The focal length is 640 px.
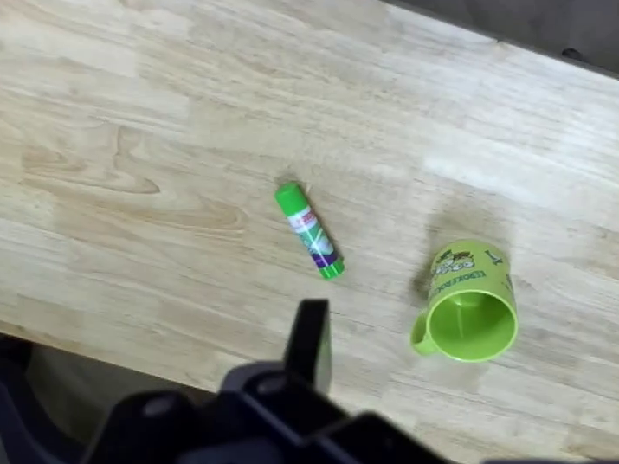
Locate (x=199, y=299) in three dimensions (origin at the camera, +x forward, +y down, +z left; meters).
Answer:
(0.747, 0.077, 0.124)

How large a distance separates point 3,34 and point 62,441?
133.1 centimetres

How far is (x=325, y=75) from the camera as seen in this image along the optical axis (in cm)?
58.9

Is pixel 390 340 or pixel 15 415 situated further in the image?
pixel 15 415

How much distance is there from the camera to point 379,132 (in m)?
0.605

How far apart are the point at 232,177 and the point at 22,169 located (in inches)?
8.82

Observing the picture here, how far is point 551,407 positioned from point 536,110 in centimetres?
37.1

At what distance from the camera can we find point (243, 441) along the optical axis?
113 mm

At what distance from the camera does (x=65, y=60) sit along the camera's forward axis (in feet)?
2.085

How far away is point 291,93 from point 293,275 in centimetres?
20.4

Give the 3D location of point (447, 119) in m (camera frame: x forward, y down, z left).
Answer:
(0.586, -0.105, -0.129)

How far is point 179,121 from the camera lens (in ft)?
2.108

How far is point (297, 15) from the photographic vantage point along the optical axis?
0.570m

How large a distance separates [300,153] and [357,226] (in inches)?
3.77

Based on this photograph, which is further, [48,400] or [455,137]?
[48,400]

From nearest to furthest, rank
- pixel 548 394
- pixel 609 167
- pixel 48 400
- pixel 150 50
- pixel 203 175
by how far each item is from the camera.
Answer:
pixel 609 167
pixel 150 50
pixel 203 175
pixel 548 394
pixel 48 400

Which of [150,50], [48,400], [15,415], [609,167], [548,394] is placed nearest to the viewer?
[609,167]

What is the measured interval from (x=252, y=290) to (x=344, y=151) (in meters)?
0.205

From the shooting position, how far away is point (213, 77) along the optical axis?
0.613 metres

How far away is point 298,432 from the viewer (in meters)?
0.101

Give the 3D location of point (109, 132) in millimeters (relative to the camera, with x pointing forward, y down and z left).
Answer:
(663, -98, 196)

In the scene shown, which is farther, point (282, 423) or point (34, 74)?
point (34, 74)

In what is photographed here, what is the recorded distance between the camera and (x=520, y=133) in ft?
1.896
